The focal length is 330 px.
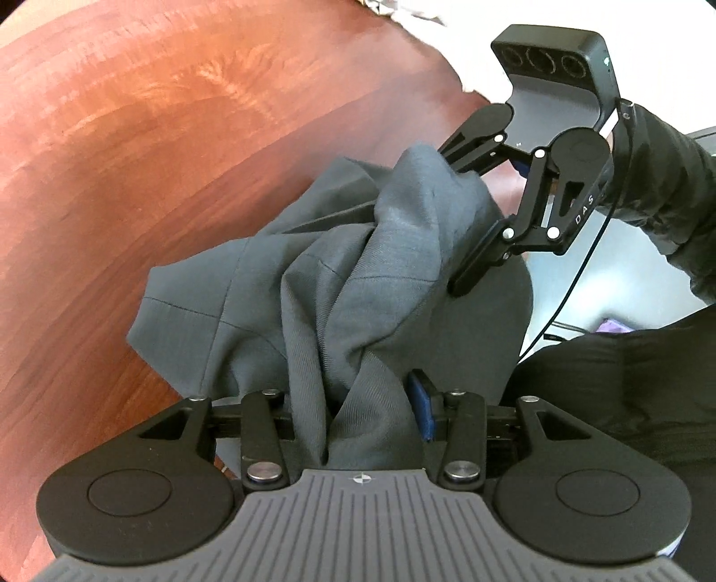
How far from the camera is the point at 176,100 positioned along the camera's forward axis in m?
0.20

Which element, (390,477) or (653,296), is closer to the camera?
(390,477)

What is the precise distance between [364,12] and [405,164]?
0.47 m

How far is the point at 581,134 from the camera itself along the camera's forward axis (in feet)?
0.58

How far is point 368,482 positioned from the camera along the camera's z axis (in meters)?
0.06

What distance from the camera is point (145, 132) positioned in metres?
0.19

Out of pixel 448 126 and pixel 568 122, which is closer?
pixel 568 122

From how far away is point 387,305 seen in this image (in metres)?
0.14

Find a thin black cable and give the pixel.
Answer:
(577,278)

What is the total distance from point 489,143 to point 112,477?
282mm

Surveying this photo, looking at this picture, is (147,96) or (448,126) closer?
(147,96)

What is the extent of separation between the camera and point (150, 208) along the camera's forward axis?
18.5 cm

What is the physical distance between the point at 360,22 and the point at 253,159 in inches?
14.09

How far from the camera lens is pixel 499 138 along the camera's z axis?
22.4cm

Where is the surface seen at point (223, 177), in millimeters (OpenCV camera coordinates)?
(-104, -87, 223)

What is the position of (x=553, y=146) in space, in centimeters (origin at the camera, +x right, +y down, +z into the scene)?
(13.0, -10.3, 18.9)

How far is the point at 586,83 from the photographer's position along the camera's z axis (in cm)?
15.5

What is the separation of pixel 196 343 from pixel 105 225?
104 mm
